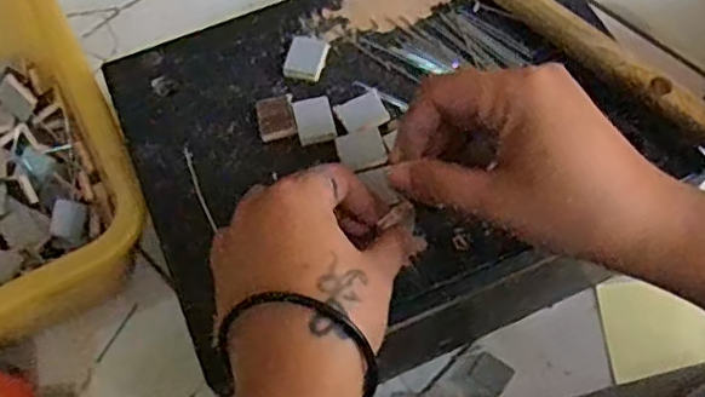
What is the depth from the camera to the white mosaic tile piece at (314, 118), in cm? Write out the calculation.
Edge pixels: (310, 98), (319, 143)
Real size parallel to the image plane ≈ 2.5 cm
Size in the image = sqrt((319 - 310)^2 + (143 - 98)^2) = 46 px
Focal length ≈ 720 px
Depth = focal length * real size / size in the image = 720 * 2.5 / 46 = 39.1 cm
